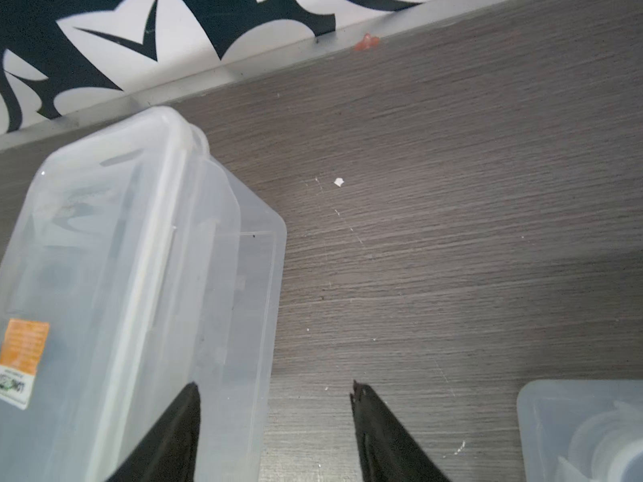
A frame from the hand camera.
How far from the spot at pixel (381, 387) is the spot at pixel (527, 401) in inches? 3.9 in.
The spot at pixel (382, 298) and the spot at pixel (478, 352): distance in inches? 3.0 in.
How far apart are the spot at pixel (150, 272) and the spot at pixel (386, 70) in real space, point to point in inches? 9.9 in.
